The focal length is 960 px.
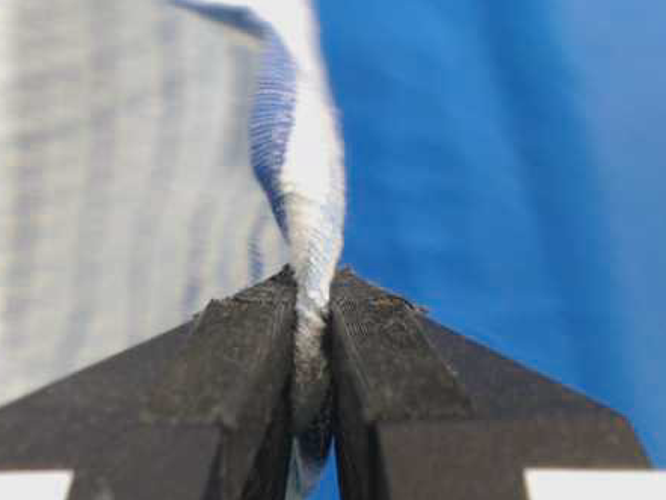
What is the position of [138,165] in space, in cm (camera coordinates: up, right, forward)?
(2.7, -6.3, 31.1)

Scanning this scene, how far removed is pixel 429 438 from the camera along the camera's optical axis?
0.087 meters

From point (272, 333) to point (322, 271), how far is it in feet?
0.055

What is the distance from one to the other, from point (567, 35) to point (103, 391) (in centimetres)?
26.0

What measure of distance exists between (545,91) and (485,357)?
216 millimetres

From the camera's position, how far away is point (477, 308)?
0.919 feet

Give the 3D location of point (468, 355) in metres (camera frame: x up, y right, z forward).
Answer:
(-0.012, 0.016, 0.113)

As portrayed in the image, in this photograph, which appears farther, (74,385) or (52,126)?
(52,126)

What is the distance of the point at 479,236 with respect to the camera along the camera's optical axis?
291 millimetres

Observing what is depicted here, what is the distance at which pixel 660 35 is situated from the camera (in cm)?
32.1

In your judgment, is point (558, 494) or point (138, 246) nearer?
point (558, 494)

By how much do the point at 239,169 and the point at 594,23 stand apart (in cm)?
12.9

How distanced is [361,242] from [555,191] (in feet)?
0.202

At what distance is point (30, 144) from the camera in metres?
0.317

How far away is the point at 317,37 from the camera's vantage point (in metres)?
0.329

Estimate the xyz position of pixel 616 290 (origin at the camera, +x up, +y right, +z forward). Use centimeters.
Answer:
(-1.2, 8.2, 28.1)

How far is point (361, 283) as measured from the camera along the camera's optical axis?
15.2cm

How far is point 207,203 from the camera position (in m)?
0.303

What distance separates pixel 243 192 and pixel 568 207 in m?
0.100

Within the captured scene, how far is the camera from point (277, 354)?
0.392ft

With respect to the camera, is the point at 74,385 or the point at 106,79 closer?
the point at 74,385
